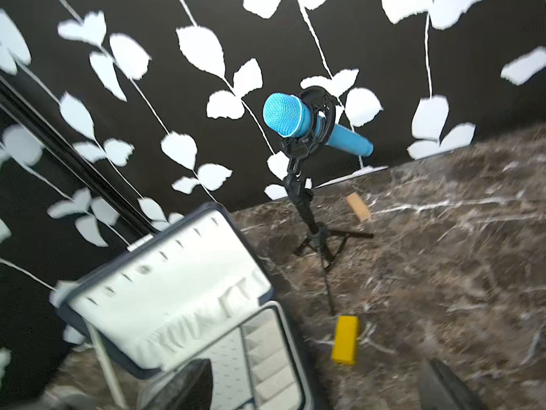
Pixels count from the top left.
Along the gripper's pointing direction, how far is the fingertip plane from the jewelry box at pixel [168, 288] in inches? Roughly is fine. Return JSON.
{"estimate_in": 9}
left/right distance from the fingertips to the jewelry box at pixel [168, 288]
Report lengths in inches. Roughly is fine. Return JSON. Use signs: + is left.
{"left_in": 8}
